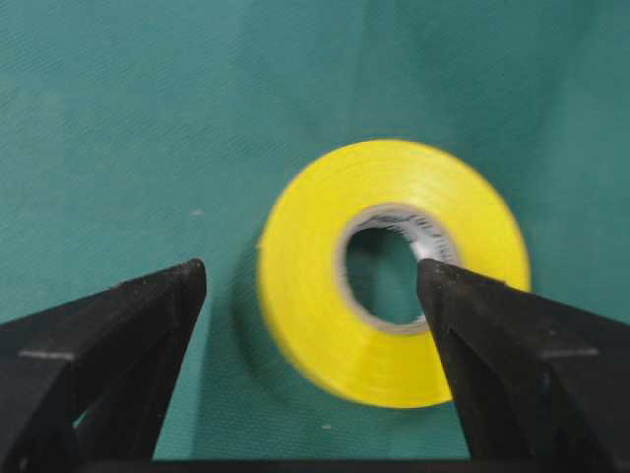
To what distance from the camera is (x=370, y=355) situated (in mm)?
151

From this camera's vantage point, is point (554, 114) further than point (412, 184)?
Yes

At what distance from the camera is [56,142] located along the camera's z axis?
17.8 centimetres

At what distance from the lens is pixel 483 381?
0.12 meters

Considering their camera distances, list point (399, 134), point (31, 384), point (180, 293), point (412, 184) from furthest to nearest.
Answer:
point (399, 134), point (412, 184), point (180, 293), point (31, 384)

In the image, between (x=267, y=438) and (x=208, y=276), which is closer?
(x=208, y=276)

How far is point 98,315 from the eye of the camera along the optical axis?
0.337ft

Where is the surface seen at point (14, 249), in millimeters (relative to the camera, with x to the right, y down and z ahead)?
(-79, 1, 170)

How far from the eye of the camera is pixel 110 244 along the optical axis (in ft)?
0.57

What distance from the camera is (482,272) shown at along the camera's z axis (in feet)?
0.54

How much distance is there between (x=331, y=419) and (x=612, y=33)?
0.533 feet

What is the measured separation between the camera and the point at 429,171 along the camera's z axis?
6.53 inches

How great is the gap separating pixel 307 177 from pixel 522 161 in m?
0.08

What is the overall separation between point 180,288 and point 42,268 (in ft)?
0.22

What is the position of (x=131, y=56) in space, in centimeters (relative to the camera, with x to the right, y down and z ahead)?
(-5.3, -5.6, 18.8)

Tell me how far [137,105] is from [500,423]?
0.13m

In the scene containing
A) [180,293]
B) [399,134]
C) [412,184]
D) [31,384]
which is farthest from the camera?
[399,134]

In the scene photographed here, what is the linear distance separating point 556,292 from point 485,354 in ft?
0.35

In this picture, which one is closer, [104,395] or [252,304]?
[104,395]

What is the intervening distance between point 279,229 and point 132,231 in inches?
1.91

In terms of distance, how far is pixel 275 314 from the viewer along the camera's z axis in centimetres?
14.8

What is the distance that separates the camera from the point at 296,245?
6.02 inches

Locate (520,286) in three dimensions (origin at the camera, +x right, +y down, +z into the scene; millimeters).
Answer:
(53, 10, 163)
